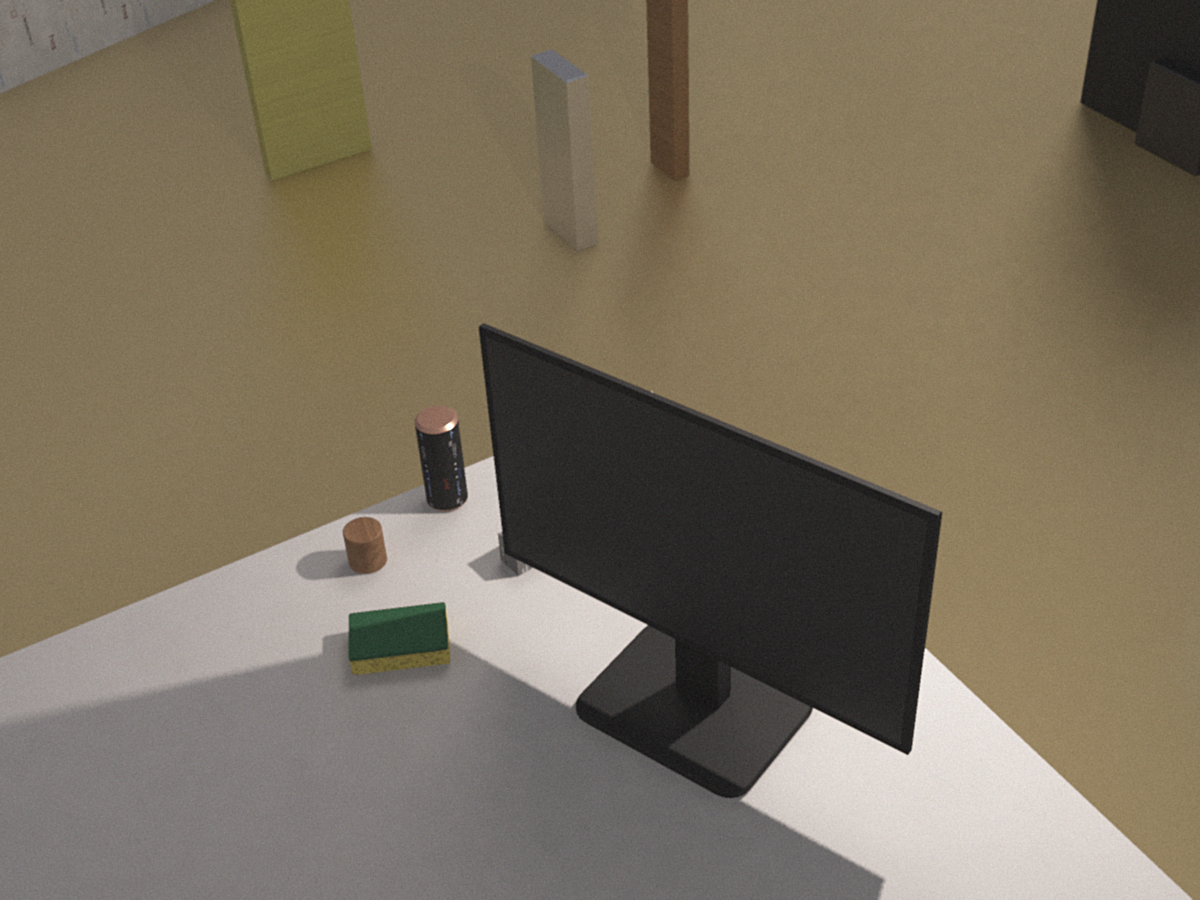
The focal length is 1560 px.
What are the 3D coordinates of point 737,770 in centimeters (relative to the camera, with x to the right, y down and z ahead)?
(14.2, 33.2, 161.8)

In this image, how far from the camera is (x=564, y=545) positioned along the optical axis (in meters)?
1.671

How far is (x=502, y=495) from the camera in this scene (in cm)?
169.2

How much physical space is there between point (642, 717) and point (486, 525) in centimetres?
37.5

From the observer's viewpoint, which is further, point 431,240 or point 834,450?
point 431,240

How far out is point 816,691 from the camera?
154.2 centimetres

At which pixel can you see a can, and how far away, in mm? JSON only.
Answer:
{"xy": [441, 458], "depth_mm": 1902}

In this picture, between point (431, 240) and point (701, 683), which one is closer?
point (701, 683)

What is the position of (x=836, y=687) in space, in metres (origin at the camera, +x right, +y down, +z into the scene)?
(0.230, 0.231, 1.519)

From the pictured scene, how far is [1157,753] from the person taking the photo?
264.5cm

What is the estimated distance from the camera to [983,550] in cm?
304.1

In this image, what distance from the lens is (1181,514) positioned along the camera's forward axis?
3094mm

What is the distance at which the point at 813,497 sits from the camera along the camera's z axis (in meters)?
1.391

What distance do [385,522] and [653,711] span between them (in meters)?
0.463

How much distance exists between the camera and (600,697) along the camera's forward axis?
1.702 meters

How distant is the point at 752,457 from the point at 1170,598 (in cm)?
179.2

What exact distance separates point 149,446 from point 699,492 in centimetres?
220.4

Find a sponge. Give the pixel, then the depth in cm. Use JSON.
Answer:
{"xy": [399, 638], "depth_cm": 175.7}

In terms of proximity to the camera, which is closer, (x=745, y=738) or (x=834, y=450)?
(x=745, y=738)
